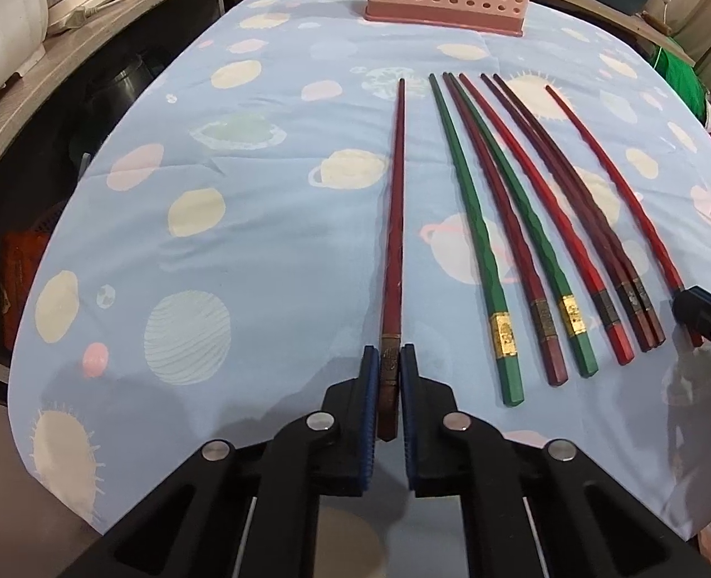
Input: Check which of the dark red chopstick at pixel (396, 195) and the surface at (294, 354) is farther from the camera.
Output: dark red chopstick at pixel (396, 195)
Input: From the camera, how far is the surface at (161, 438)? Answer in mm. Just the number.
Output: 122
Input: quick q: the surface at (354, 19) under 100 millimeters from the cam?
Output: No
Input: For this image, determine the depth of the surface at (622, 420). Answer in mm. Just the number.
Output: 116
